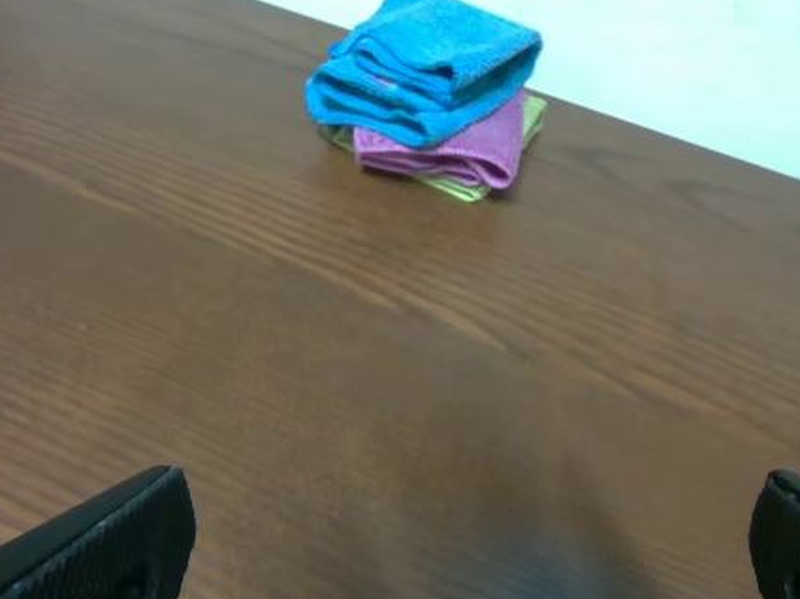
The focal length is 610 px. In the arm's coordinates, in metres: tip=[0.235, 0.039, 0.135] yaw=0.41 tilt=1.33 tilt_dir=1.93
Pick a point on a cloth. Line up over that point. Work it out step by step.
Cloth: at (422, 61)
Where the gripper would land: below the image
Offset right in the image ≈ -0.019 m
Offset up in the image ≈ 0.342 m
Image right, in the arm's axes = (cos(yaw), sin(yaw)) = (cos(0.41), sin(0.41)) = (0.917, 0.399)
Image up, in the arm's axes = (-sin(yaw), cos(yaw)) = (-0.399, 0.917)
Move = offset right × image right + offset up × image up = -0.019 × (0.917, 0.399) + 0.342 × (-0.399, 0.917) = (-0.154, 0.306) m
New position = tip + move = (0.235, 0.039) + (-0.154, 0.306) = (0.081, 0.345) m
Length of the move = √((-0.154)² + 0.306²) = 0.343 m
Already lined up (within 0.02 m)? 0.343 ≥ 0.02, so no
